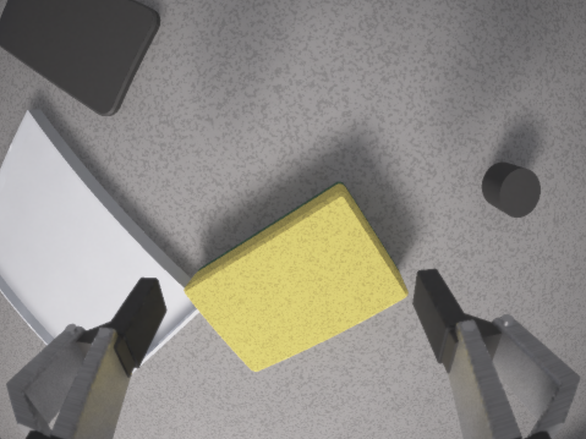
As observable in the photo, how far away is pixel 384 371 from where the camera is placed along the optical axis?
0.229 m

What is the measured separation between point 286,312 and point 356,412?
5.03 inches

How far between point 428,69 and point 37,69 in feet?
0.831

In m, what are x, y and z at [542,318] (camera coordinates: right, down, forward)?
(0.184, 0.078, 0.207)

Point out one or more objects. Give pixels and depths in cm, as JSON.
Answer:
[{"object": "sponge", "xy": [297, 280], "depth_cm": 18.0}, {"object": "tray", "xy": [67, 242], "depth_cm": 22.0}, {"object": "cap", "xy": [511, 188], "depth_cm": 16.0}, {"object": "phone", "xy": [76, 34], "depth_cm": 17.1}]

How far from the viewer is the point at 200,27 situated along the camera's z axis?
0.173 meters

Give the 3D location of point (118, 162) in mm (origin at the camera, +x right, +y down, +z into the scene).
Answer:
(-112, -35, 202)

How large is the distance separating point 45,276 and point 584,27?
0.435 metres

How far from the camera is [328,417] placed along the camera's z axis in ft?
0.811

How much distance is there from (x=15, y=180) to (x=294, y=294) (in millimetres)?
229

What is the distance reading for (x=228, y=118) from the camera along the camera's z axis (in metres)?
0.188

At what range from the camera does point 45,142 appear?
20.0 cm

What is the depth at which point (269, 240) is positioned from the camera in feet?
0.574

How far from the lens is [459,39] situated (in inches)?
6.36

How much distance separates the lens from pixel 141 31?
6.64 inches
